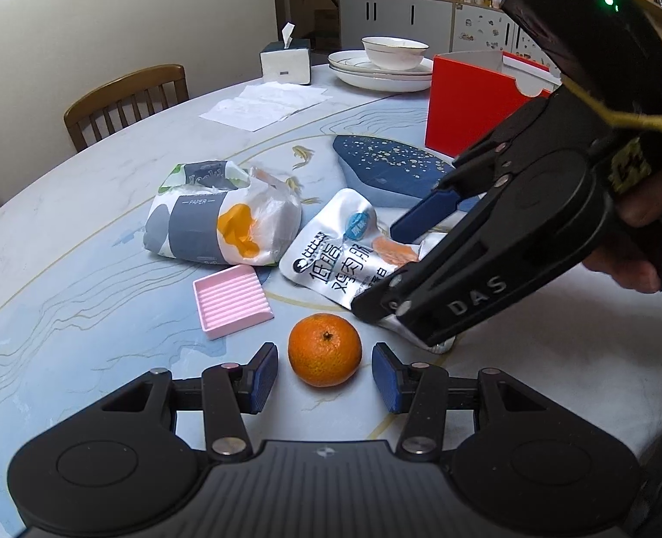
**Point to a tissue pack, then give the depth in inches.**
(x=220, y=216), 7.6 in

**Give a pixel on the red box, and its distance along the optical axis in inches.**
(x=471, y=103), 10.7 in

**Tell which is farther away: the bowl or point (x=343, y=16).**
point (x=343, y=16)

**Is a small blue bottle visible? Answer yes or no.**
no

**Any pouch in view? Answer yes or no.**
yes

